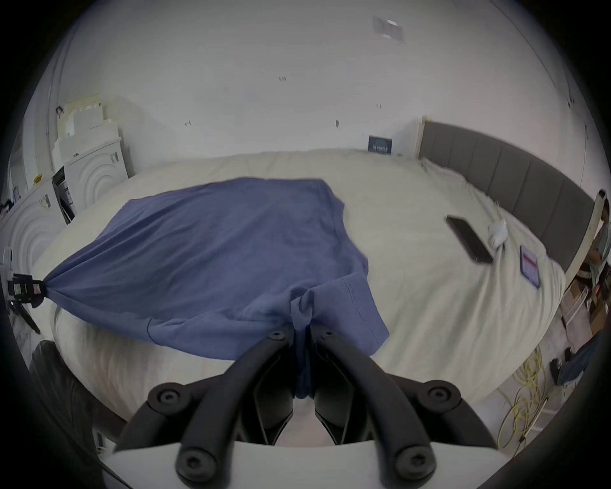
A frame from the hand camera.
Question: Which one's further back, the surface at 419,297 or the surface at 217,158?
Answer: The surface at 217,158.

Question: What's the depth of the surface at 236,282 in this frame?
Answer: 9 in.

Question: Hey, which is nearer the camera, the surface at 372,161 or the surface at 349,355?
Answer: The surface at 349,355.

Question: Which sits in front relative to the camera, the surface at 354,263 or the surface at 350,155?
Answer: The surface at 354,263.

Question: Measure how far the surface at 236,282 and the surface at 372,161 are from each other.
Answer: 31 in.

